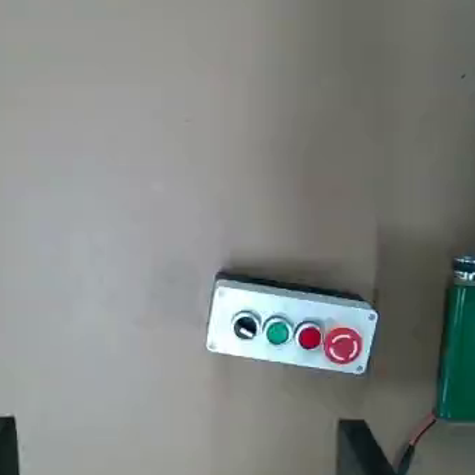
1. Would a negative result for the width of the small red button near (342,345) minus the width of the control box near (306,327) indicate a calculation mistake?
No.
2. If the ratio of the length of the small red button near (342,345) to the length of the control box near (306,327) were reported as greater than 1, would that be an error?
Yes.
